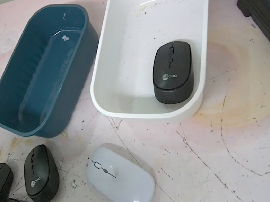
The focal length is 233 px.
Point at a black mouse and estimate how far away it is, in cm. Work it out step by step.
Position in the image: (171, 70)
Edges: (152, 74), (192, 71)
Size in the image = √((192 - 152)² + (74 - 71)²) = 40 px
Real size ≈ 5.7 cm
Depth = focal length · real size / size in the image = 233 · 5.7 / 40 = 33.2 cm
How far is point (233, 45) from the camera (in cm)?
34.2
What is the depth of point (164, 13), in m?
0.415
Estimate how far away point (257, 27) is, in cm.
33.6
